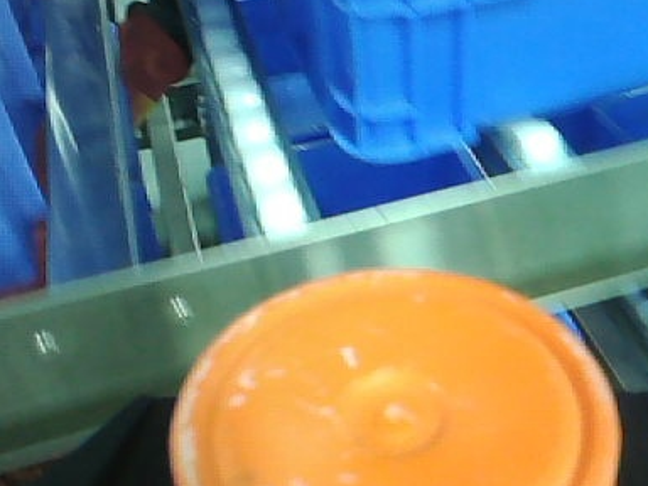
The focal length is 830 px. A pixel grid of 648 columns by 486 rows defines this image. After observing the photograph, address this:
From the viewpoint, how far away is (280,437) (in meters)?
0.09

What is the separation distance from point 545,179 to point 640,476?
0.34 m

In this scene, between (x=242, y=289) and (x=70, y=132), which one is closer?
(x=242, y=289)

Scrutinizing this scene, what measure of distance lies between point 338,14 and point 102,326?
0.609 ft

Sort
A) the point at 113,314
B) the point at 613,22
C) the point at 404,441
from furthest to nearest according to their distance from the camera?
the point at 613,22 → the point at 113,314 → the point at 404,441

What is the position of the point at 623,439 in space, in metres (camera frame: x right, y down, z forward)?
(0.035, 0.023, 0.096)

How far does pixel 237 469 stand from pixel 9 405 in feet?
1.07

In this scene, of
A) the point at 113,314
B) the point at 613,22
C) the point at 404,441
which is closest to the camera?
the point at 404,441

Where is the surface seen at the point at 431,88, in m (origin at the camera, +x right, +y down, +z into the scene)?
(0.057, -0.082, 0.435)

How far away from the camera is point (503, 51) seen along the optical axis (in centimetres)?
42.0

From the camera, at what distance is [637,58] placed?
0.44m

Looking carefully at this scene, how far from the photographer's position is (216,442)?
8.9 cm

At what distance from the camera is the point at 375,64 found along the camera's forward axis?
422 millimetres

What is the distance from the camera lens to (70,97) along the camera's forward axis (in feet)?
1.56

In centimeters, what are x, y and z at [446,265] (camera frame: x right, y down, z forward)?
(6.2, 1.2, 41.6)

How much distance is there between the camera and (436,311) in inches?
3.89

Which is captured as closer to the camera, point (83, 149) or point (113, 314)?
point (113, 314)

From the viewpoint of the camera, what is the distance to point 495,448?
0.281ft

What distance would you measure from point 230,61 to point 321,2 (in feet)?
0.35

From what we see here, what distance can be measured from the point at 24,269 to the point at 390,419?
341 mm

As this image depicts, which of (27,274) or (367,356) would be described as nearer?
(367,356)

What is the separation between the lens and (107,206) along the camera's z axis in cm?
42.8

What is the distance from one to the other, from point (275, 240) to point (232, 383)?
299 millimetres
